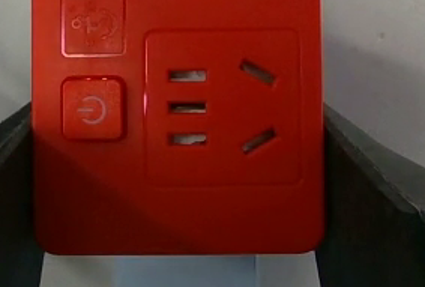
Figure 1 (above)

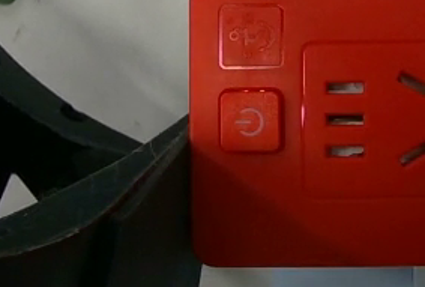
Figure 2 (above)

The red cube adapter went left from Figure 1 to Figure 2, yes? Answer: no
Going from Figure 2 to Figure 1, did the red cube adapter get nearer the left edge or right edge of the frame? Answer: left edge
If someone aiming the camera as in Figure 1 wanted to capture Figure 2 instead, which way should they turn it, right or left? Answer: left
